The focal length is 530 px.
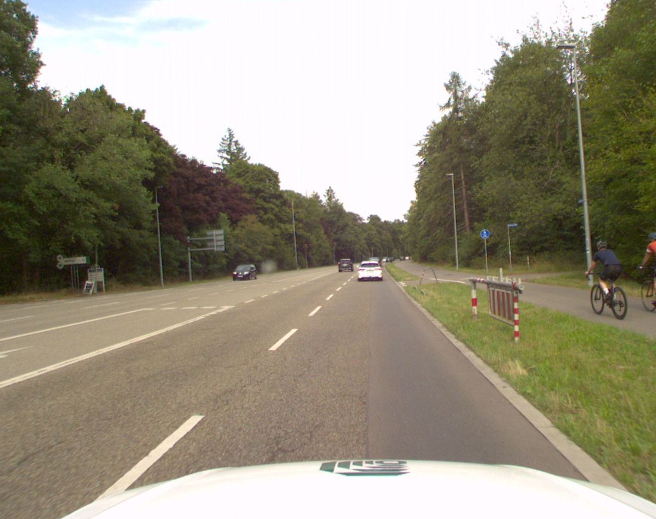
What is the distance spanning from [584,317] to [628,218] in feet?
27.1

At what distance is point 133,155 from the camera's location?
123 ft

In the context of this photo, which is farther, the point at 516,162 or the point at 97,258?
the point at 97,258

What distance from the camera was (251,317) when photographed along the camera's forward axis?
15816mm

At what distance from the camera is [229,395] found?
6.33 meters

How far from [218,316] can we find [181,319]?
1116 mm

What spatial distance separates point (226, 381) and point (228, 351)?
8.16 feet

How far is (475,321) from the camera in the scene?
1232cm

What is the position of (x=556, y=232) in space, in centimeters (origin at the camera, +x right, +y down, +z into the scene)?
(1648, -190, 3742)

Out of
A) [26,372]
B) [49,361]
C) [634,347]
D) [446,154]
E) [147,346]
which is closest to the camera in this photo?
[634,347]

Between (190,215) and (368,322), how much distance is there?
1940 inches

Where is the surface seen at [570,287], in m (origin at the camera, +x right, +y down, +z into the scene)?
(8.96, 1.02, 19.19)

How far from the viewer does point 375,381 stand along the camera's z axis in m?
6.79

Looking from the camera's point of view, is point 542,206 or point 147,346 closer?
point 147,346

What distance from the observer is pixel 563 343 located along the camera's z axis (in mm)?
8835

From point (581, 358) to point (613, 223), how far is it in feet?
43.4

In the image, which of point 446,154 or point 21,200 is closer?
point 21,200

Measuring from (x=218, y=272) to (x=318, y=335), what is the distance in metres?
58.7

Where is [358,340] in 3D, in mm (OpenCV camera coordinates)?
(606, 1546, 10281)

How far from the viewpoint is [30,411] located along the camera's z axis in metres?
6.09

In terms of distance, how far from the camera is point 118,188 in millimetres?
37315

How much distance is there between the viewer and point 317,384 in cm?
702

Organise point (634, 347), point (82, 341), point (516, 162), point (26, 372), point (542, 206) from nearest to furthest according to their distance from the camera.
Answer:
point (634, 347) → point (26, 372) → point (82, 341) → point (542, 206) → point (516, 162)
